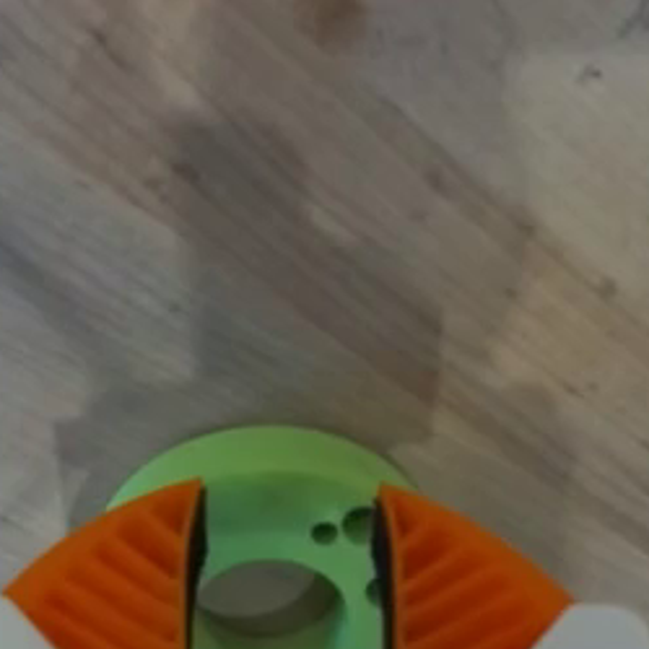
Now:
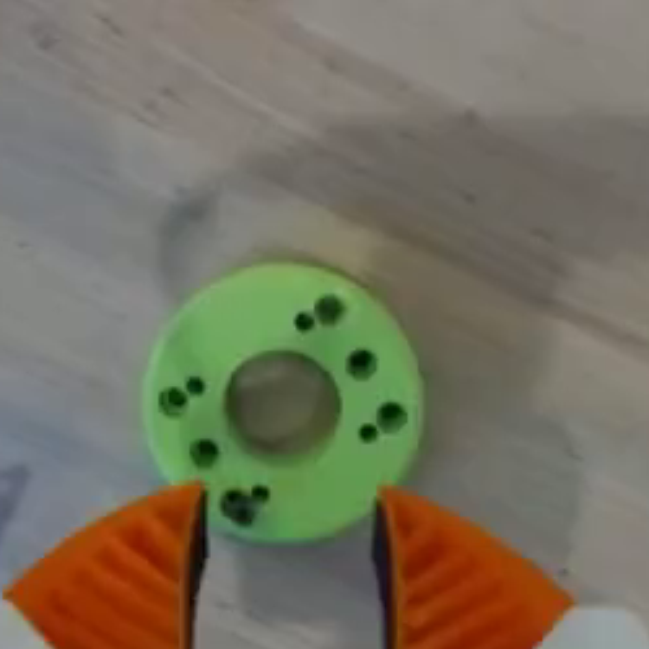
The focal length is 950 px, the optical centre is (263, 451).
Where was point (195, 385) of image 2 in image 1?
hidden
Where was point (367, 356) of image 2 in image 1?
hidden
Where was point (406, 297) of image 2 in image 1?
[453, 490]
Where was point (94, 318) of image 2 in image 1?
[21, 447]
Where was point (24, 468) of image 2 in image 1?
out of view
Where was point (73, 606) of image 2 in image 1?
on the gripper
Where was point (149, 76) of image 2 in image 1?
[158, 135]
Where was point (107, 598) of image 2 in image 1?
on the gripper
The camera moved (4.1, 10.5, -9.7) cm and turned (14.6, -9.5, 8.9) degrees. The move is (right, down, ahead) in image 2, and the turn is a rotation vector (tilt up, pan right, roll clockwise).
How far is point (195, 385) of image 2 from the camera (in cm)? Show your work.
Same point in image 1: hidden, so can't triangulate
Depth by eye ≈ 30.2 cm
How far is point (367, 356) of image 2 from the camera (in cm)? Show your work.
Same point in image 1: hidden, so can't triangulate
Depth by eye ≈ 30.0 cm
